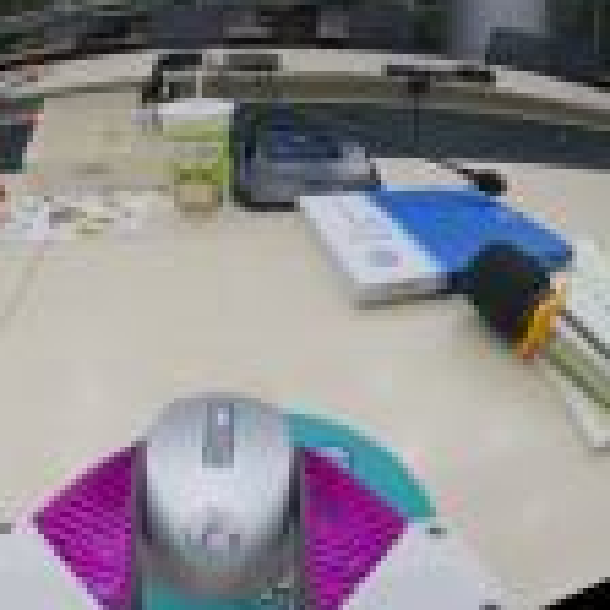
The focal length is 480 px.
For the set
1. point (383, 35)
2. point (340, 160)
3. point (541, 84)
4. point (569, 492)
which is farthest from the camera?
point (383, 35)

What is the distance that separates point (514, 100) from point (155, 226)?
183.1 cm

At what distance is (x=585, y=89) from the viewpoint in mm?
2368

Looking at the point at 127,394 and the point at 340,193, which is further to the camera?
the point at 340,193

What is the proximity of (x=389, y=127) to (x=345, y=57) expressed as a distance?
60.65 inches

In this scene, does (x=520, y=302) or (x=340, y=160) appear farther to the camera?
(x=340, y=160)

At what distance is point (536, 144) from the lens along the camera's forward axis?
3.44 metres

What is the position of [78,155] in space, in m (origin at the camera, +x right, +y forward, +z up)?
(-0.315, 0.596, 0.212)

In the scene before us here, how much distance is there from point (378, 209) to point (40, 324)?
1.302 ft

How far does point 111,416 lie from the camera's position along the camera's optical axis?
12.30 inches

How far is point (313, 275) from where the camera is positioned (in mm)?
483

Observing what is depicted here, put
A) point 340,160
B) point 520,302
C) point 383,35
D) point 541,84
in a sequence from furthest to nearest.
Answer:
point 383,35, point 541,84, point 340,160, point 520,302

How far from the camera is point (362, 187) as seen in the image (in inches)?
25.06

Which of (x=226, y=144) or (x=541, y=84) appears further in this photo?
(x=541, y=84)

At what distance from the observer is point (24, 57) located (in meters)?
2.85

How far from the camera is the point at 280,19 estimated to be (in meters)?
2.58

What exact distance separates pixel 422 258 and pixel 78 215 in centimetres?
42.7

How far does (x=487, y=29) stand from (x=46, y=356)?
4194mm

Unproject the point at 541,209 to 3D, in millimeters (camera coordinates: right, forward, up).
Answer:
(388, 688, 142)

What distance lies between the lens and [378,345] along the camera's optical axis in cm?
40.2

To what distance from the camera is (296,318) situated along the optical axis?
42.5 cm

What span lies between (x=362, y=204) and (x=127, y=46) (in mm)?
2848

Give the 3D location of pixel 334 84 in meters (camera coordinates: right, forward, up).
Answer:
(0.137, 1.647, 0.813)
